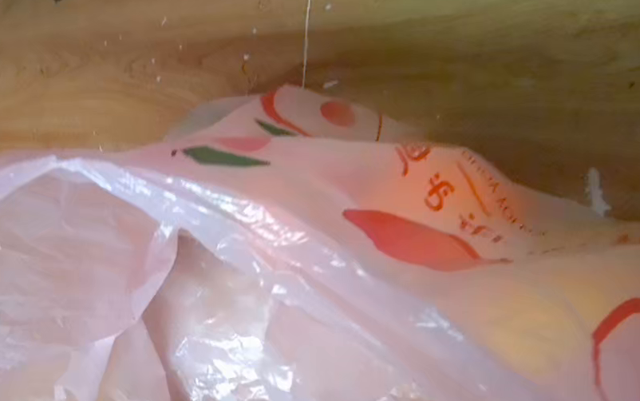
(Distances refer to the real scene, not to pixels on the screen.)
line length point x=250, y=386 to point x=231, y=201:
17.3 centimeters
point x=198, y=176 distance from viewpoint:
16.8 centimeters
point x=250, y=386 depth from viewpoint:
30.2 centimeters
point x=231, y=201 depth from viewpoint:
16.1 centimeters
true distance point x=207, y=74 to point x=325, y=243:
30.7 centimeters
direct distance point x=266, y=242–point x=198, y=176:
3.0 centimeters
